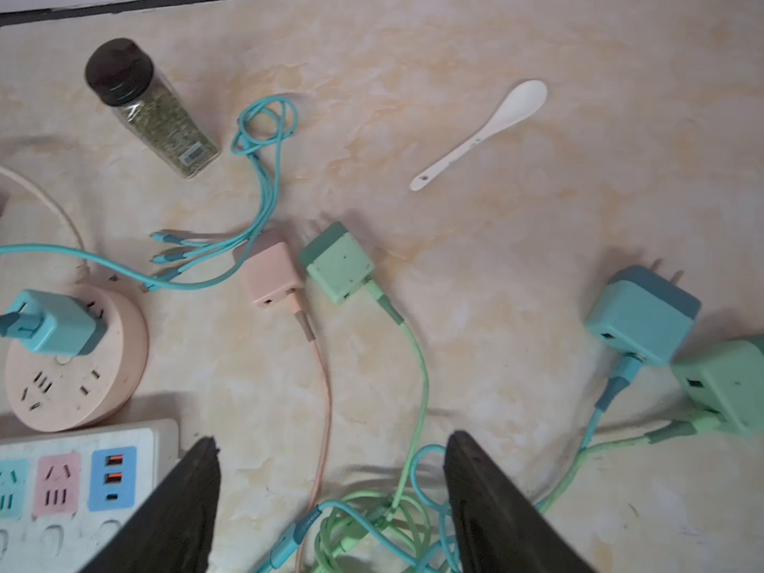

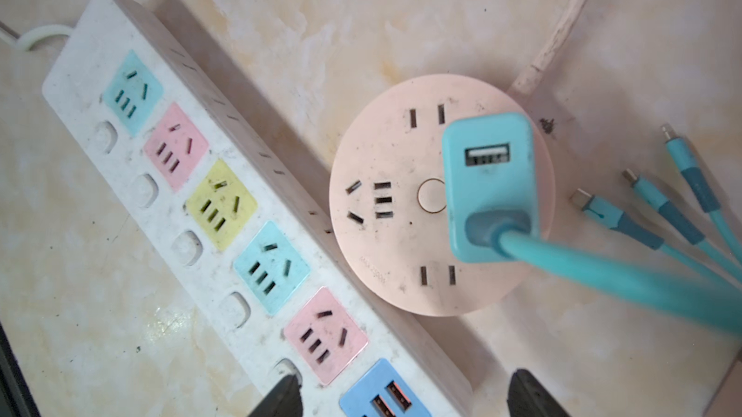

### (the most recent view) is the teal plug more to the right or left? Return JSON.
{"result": "right"}

